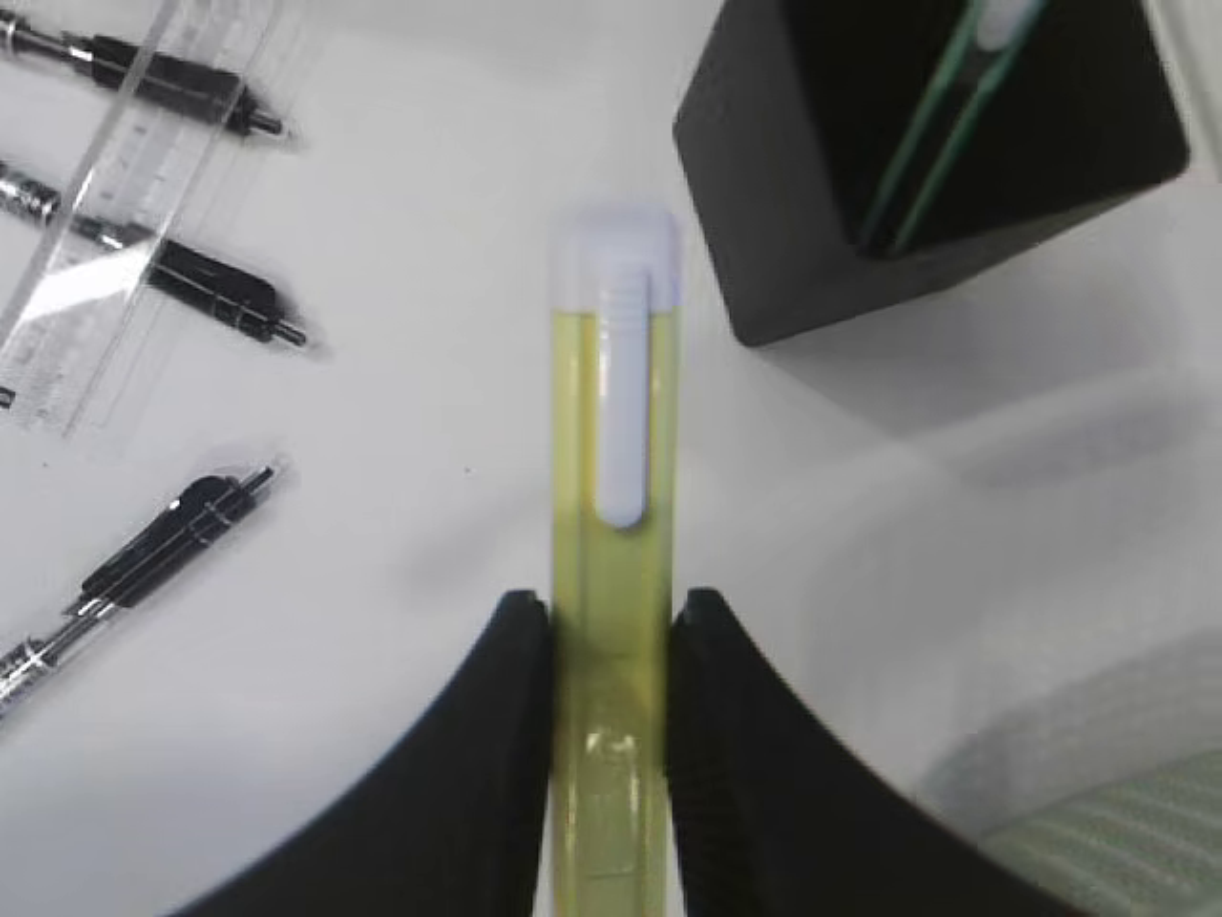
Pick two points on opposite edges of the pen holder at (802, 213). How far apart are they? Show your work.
Physical span ≈ 12.0 cm
Edges: (690, 190), (1155, 45)
Span in pixels = √((1155 - 690)² + (190 - 45)²) = 487 px
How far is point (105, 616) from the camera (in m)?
0.252
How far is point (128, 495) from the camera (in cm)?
26.1
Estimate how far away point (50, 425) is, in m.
0.261
